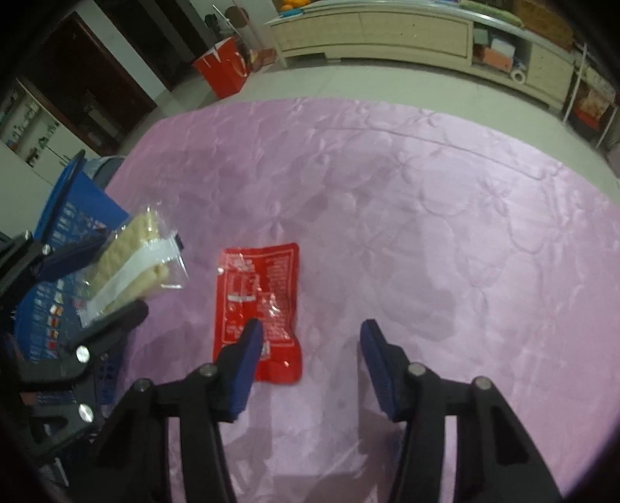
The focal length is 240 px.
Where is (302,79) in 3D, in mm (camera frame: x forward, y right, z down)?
(1035, -48, -1028)

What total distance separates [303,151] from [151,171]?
0.838 feet

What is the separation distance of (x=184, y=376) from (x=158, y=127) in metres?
0.474

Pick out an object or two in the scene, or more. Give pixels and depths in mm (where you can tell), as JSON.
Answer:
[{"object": "blue basket", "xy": [66, 216]}, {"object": "pink quilted cloth", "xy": [426, 232], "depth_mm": 140}, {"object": "red snack packet", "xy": [259, 310], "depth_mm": 143}, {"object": "long low cabinet", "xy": [387, 35]}, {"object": "red bag", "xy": [224, 72], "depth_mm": 1042}]

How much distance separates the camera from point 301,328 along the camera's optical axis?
14.2 centimetres

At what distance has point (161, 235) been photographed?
0.344ft

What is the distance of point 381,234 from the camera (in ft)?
0.487

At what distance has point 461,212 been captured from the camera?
137 millimetres

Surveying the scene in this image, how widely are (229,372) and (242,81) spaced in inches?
69.71

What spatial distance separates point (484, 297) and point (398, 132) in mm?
149

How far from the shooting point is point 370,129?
184mm

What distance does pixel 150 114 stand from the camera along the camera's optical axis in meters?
1.845

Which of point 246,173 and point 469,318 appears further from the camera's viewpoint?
point 246,173

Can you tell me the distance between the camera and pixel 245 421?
12.9 centimetres

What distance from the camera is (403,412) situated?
0.063 metres

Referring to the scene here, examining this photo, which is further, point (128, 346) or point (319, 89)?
point (319, 89)

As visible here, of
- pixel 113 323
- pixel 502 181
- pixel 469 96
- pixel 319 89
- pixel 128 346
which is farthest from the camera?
pixel 319 89

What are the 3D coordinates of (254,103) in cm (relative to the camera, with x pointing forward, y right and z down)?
(25.6, -7.5, -21.0)
